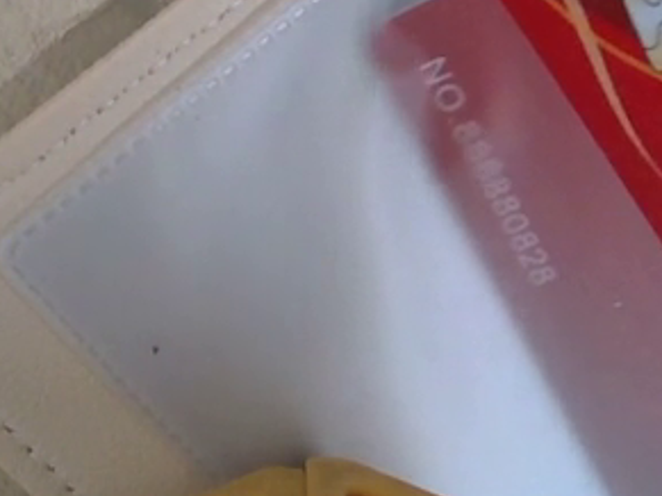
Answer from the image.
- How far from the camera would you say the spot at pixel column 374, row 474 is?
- 89 mm
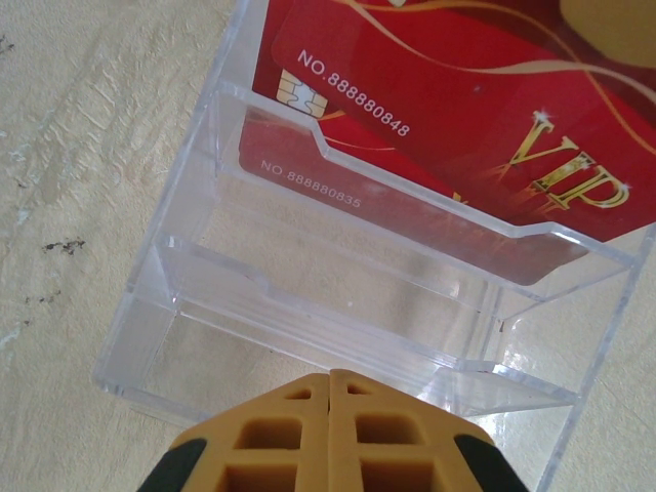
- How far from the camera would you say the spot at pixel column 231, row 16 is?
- 142 mm
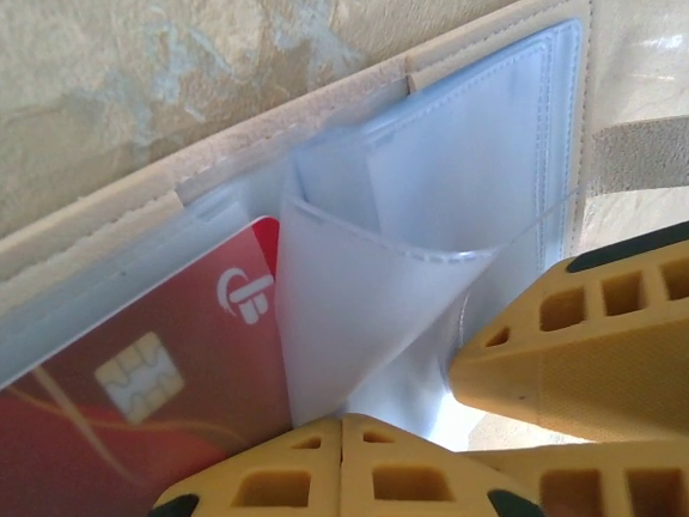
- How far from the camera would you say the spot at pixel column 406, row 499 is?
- 74 mm
